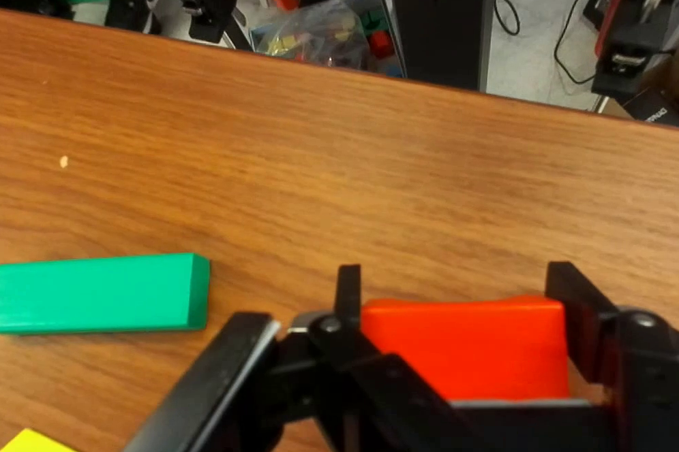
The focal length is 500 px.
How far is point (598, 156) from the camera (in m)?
0.194
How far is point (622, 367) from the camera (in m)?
0.100
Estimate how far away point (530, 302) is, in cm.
15.2
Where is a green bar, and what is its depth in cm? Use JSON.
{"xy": [133, 292], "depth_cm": 19.8}
